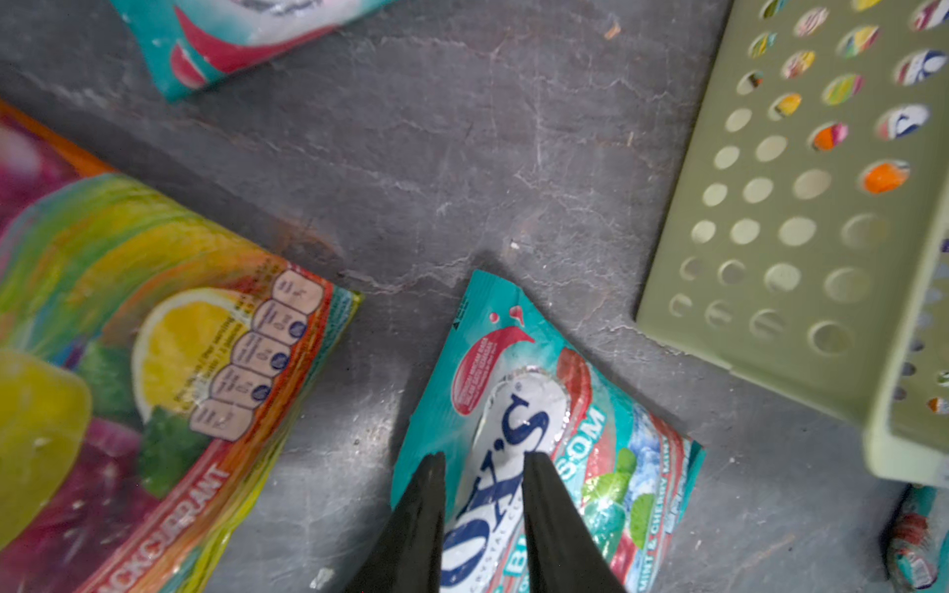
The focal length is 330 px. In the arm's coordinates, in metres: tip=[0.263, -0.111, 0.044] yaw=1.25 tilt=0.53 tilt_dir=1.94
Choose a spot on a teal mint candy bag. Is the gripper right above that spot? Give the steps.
Teal mint candy bag: pixel (539, 400)
Going straight down, the gripper lands at: (467, 455)
Offset right in the picture: about 0.027 m
Offset up in the picture: about 0.012 m
Picture right, in the arm's axes = (cos(yaw), sin(yaw)) = (cos(1.25), sin(1.25)) = (0.315, 0.949)
Picture up, in the arm's axes = (-sin(yaw), cos(yaw)) = (-0.949, 0.315)
Move = offset right * picture right + offset up * picture up = 0.027 * (0.315, 0.949) + 0.012 * (-0.949, 0.315) = (-0.003, 0.029) m
Target = tip + move = (0.263, -0.111) + (-0.003, 0.029) = (0.260, -0.082) m
Length of the move = sqrt((-0.003)^2 + 0.029^2) = 0.029 m
Lined up (within 0.02 m)? 0.029 >= 0.02, so no
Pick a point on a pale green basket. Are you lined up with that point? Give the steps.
Pale green basket: pixel (796, 231)
Going straight down, the gripper lands at: (467, 455)
Offset right in the picture: about 0.099 m
Offset up in the picture: about 0.066 m
Picture right, in the arm's axes = (cos(yaw), sin(yaw)) = (cos(1.25), sin(1.25)) = (0.315, 0.949)
Picture up, in the arm's axes = (-sin(yaw), cos(yaw)) = (-0.949, 0.315)
Move = offset right * picture right + offset up * picture up = 0.099 * (0.315, 0.949) + 0.066 * (-0.949, 0.315) = (-0.031, 0.115) m
Target = tip + move = (0.263, -0.111) + (-0.031, 0.115) = (0.232, 0.004) m
Length of the move = sqrt((-0.031)^2 + 0.115^2) = 0.119 m
Lined up (within 0.02 m)? 0.119 >= 0.02, so no
